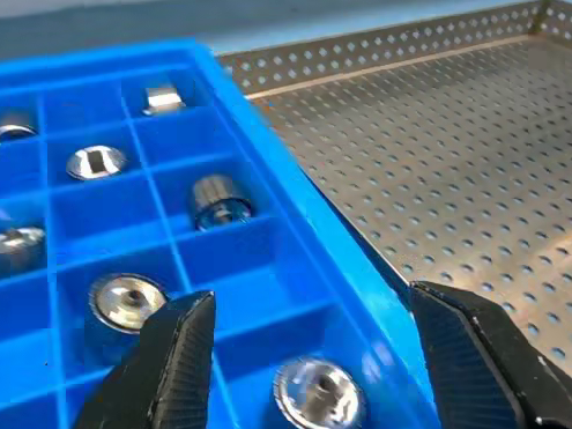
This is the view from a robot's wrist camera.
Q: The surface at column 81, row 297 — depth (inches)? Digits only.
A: 7.7
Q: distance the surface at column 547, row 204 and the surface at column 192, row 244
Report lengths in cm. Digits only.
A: 23.8
